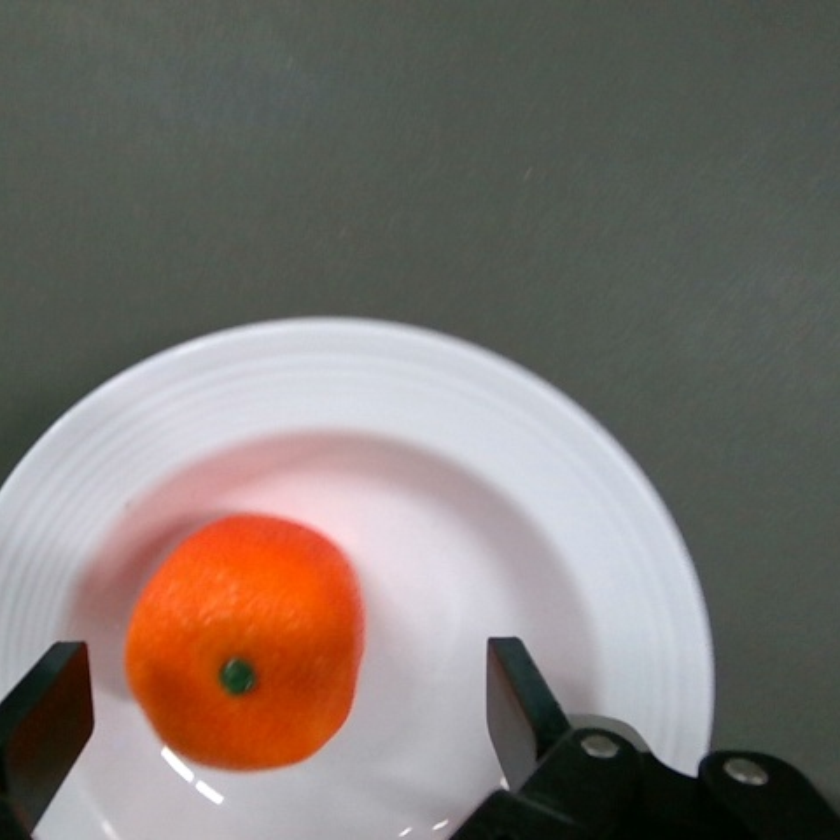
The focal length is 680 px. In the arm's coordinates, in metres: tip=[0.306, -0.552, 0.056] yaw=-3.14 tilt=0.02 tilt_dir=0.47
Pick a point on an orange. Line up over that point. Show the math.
Orange: pixel (245, 634)
Spot straight below the gripper: (293, 673)
Gap right in the image ≈ -0.012 m
Gap up in the image ≈ 0.010 m
Image right, in the arm's axes = (cos(yaw), sin(yaw)) = (cos(-3.14), sin(-3.14)) = (-1.000, -0.002)
Image up, in the arm's axes = (-sin(yaw), cos(yaw)) = (0.002, -1.000)
Move = gap right · image right + gap up · image up = -0.012 · (-1.000, -0.002) + 0.010 · (0.002, -1.000) = (0.012, -0.010) m
Target = tip + move = (0.306, -0.552) + (0.012, -0.010) = (0.318, -0.562) m
Distance to move = √(0.012² + (-0.010)²) = 0.016 m
Lined up before the move (within 0.02 m)? 0.016 < 0.02, so yes
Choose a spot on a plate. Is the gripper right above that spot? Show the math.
Plate: pixel (490, 515)
Spot straight below the gripper: (293, 673)
Gap right in the image ≈ 0.056 m
Gap up in the image ≈ 0.031 m
Image right, in the arm's axes = (cos(yaw), sin(yaw)) = (cos(-3.14), sin(-3.14)) = (-1.000, -0.002)
Image up, in the arm's axes = (-sin(yaw), cos(yaw)) = (0.002, -1.000)
Move = gap right · image right + gap up · image up = 0.056 · (-1.000, -0.002) + 0.031 · (0.002, -1.000) = (-0.056, -0.031) m
Target = tip + move = (0.306, -0.552) + (-0.056, -0.031) = (0.250, -0.583) m
Distance to move = √((-0.056)² + (-0.031)²) = 0.064 m
Lined up (within 0.02 m)? 0.064 ≥ 0.02, so no
